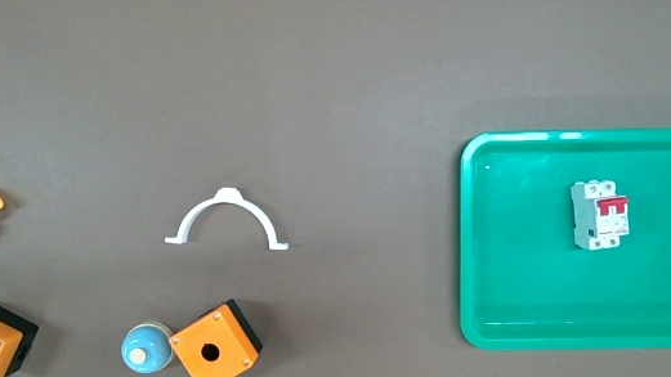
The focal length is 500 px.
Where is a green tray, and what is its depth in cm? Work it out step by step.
Pixel: (661, 291)
Edges: (602, 130), (602, 348)
Size in pixels = 348 - 130 = 218 px
Real size ≈ 26.3 cm
Depth = focal length · real size / size in pixels = 500 · 26.3 / 218 = 60.3 cm
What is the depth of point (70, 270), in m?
0.642
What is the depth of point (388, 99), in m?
0.607
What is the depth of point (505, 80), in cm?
60.1
